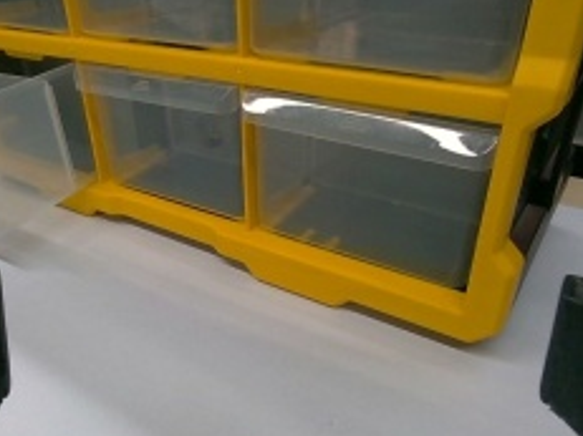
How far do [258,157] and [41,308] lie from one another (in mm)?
144

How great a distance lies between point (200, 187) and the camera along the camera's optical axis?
0.322 m

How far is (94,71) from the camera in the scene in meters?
0.310

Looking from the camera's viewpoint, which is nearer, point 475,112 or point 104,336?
point 475,112

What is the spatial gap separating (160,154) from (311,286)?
0.123 m

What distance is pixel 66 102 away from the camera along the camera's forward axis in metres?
0.326

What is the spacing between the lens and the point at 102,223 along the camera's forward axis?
1.195 ft

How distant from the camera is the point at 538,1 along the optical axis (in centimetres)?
19.5

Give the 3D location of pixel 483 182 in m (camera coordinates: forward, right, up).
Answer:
(0.233, 0.076, 0.014)

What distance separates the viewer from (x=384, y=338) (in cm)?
26.9

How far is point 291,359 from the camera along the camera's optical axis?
0.256 m

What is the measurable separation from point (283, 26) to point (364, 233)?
0.341ft

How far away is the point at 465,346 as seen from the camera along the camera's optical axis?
0.873 feet

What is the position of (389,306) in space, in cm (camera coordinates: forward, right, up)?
(27.1, 4.6, -4.3)

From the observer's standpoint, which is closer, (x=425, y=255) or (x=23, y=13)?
(x=425, y=255)

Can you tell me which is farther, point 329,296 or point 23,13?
point 23,13

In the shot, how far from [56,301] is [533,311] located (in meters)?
0.251

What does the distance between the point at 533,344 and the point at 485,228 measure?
73 millimetres

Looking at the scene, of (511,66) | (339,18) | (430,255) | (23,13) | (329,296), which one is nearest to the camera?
(511,66)

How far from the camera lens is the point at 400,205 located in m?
0.259

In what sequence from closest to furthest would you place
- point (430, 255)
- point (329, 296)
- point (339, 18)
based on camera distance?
point (339, 18) < point (430, 255) < point (329, 296)

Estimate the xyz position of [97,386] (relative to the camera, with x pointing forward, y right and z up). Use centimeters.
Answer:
(23.7, -8.8, -7.7)

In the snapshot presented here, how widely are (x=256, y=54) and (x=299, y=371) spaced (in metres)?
0.148
